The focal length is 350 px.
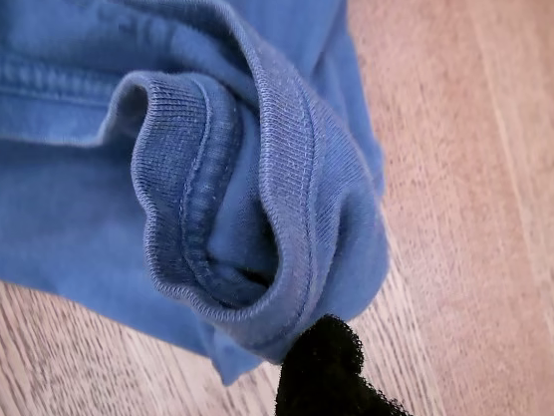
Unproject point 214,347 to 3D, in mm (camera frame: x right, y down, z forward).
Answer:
(-27, 60, 148)

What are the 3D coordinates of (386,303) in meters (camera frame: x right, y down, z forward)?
(0.053, 0.046, 0.166)

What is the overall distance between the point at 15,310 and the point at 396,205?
0.567ft

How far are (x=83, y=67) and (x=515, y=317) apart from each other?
9.01 inches

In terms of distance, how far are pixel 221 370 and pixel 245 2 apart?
6.17 inches

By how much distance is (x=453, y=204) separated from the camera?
168 millimetres

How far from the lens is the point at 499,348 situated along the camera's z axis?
6.91 inches

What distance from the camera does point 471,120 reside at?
16.6cm

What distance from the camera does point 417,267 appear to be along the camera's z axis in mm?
167

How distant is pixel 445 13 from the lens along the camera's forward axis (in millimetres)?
162

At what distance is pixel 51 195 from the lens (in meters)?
0.13

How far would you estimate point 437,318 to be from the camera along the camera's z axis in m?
0.17

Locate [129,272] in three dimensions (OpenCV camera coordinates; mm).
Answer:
(-59, 26, 137)

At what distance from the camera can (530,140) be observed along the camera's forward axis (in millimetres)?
172

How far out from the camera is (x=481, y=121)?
0.549 feet

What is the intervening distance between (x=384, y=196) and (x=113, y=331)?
13.6cm

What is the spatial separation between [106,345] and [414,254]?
146 mm

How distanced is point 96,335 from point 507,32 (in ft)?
0.78
